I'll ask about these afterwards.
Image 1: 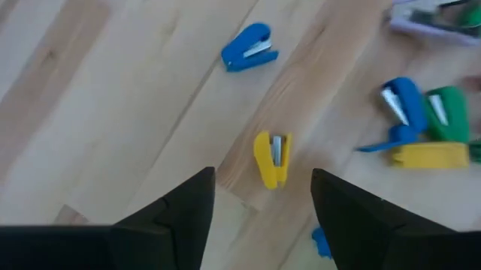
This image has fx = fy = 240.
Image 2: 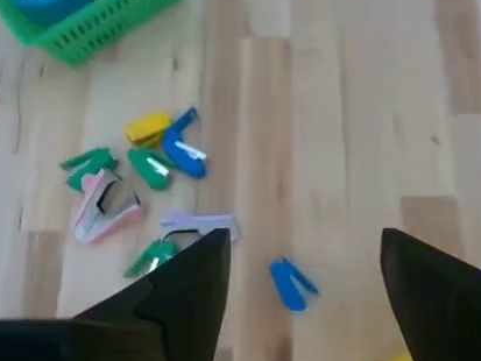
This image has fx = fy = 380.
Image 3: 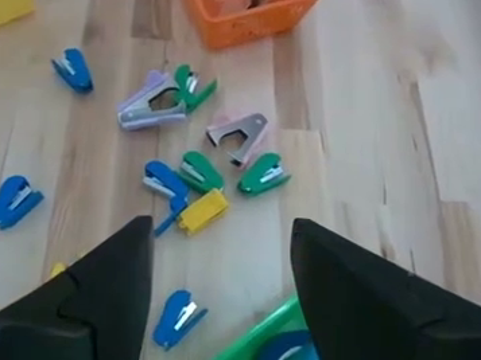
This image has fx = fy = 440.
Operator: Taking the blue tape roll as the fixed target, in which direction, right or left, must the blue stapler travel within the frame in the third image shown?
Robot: right
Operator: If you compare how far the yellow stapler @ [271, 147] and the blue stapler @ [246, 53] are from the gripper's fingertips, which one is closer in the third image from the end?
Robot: the yellow stapler
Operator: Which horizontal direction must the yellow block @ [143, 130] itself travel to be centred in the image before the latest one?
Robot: right
